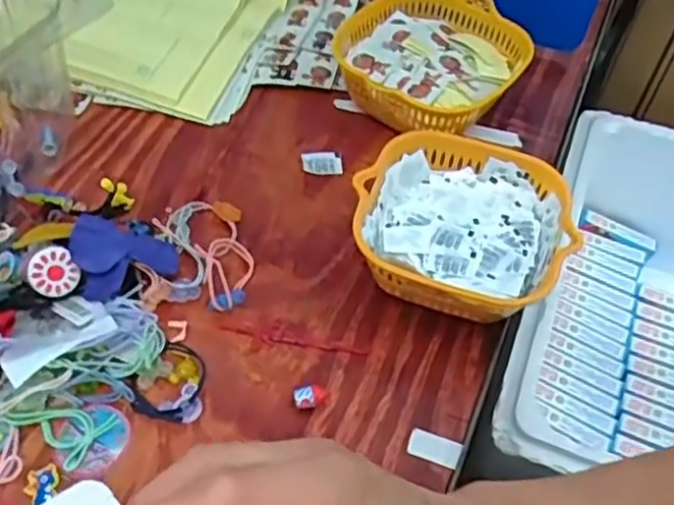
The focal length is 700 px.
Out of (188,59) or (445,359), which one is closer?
(445,359)

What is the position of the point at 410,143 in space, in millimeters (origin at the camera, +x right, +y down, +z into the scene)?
(54, -80, 515)

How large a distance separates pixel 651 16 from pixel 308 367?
1.784ft

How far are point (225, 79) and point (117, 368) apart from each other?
29.0 cm

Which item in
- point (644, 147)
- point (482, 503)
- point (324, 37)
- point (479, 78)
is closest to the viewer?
point (482, 503)

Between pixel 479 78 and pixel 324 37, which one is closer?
pixel 479 78

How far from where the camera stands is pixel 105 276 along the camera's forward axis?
1.529ft

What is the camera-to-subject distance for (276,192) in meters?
0.552

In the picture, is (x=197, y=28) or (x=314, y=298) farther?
(x=197, y=28)

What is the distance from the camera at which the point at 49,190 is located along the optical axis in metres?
0.537

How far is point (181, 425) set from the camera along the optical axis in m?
0.430

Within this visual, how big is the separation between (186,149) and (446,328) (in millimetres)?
259

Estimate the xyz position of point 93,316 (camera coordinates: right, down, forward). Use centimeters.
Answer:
(-15.5, 4.1, 44.8)

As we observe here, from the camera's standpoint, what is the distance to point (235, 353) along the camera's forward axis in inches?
18.29

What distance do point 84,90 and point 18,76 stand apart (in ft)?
0.213

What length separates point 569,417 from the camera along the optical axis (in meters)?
0.685

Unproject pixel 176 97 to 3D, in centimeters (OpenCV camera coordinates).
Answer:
(-13.7, -13.2, 59.8)

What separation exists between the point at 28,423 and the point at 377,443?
211 millimetres

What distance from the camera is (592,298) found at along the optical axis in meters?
0.776

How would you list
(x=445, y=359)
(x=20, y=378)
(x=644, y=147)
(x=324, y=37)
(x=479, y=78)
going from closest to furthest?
(x=20, y=378) < (x=445, y=359) < (x=479, y=78) < (x=324, y=37) < (x=644, y=147)

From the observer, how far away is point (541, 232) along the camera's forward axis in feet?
1.614

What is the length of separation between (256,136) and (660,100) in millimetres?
454

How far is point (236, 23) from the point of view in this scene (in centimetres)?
64.2
